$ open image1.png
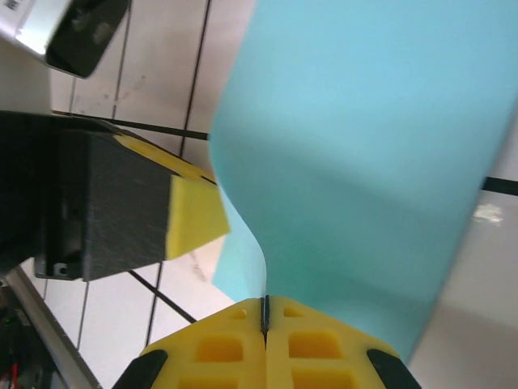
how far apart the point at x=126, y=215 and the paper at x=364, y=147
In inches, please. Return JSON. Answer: {"estimate_in": 3.7}
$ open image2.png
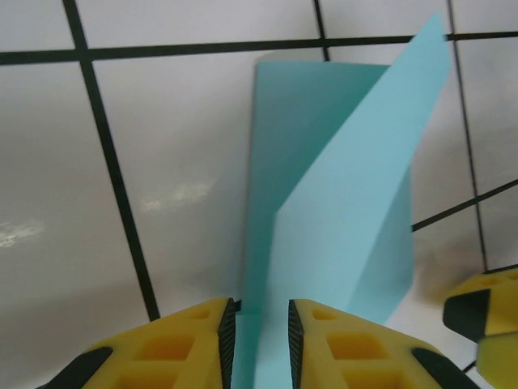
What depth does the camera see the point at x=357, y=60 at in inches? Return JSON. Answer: {"estimate_in": 6.1}
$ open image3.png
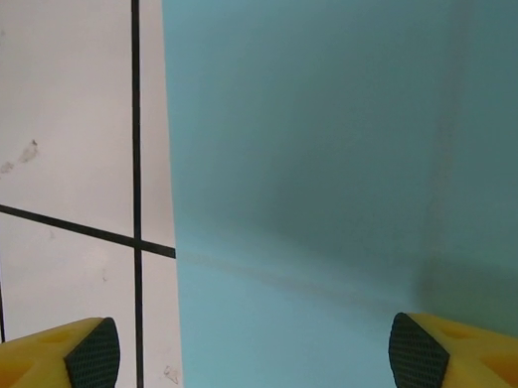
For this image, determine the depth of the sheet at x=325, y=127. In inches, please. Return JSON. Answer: {"estimate_in": 4.3}
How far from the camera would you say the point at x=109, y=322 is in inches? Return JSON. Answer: {"estimate_in": 3.5}
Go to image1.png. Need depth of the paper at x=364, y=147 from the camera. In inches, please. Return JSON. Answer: {"estimate_in": 4.6}
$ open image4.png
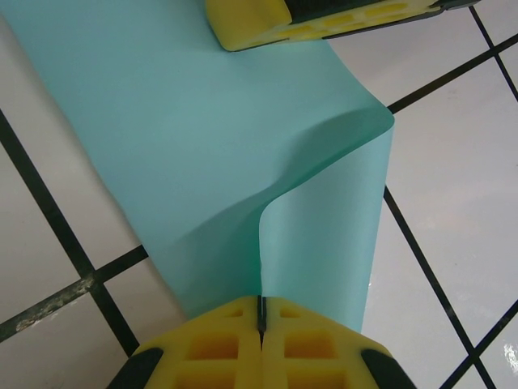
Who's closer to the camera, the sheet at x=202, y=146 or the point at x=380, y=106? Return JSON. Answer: {"estimate": "sheet at x=202, y=146"}
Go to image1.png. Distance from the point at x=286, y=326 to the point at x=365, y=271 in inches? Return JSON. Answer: {"estimate_in": 2.0}
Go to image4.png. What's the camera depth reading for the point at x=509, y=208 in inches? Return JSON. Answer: {"estimate_in": 5.7}
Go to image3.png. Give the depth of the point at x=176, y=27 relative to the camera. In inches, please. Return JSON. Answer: {"estimate_in": 4.9}
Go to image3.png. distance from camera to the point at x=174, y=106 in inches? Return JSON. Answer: {"estimate_in": 5.1}
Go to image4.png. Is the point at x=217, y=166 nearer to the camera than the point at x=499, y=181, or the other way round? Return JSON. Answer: {"estimate": "point at x=217, y=166"}
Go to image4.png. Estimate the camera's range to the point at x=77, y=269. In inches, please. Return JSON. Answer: {"estimate_in": 3.3}
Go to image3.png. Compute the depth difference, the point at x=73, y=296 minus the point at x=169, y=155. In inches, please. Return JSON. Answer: {"estimate_in": 1.5}
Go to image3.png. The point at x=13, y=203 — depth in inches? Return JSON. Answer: {"estimate_in": 7.2}
